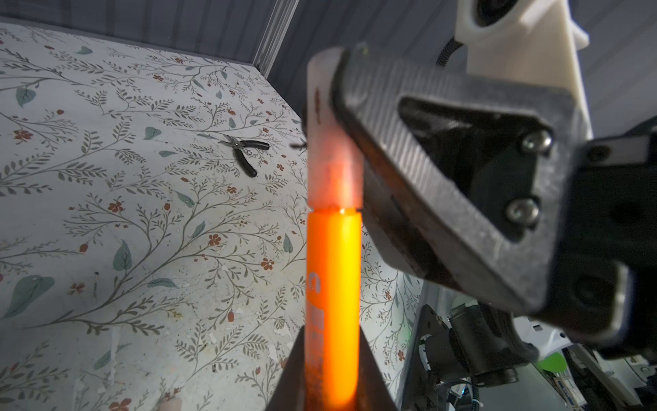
> Which is the far one, the point at (91, 22) or the point at (554, 241)? Tell me briefly.
the point at (91, 22)
> For this image, determine the depth of the point at (154, 179). Tell me briefly.
29.9 centimeters.
> What distance separates the point at (205, 234) from the camera? Tell me briefly.
Estimated at 29.7 centimeters.
> The point at (513, 48) — depth? Tell me briefly.
About 10.2 centimeters.
> Compute the depth of the point at (283, 42) in camera coordinates. Answer in a sentence.
I'd estimate 68.1 centimeters.
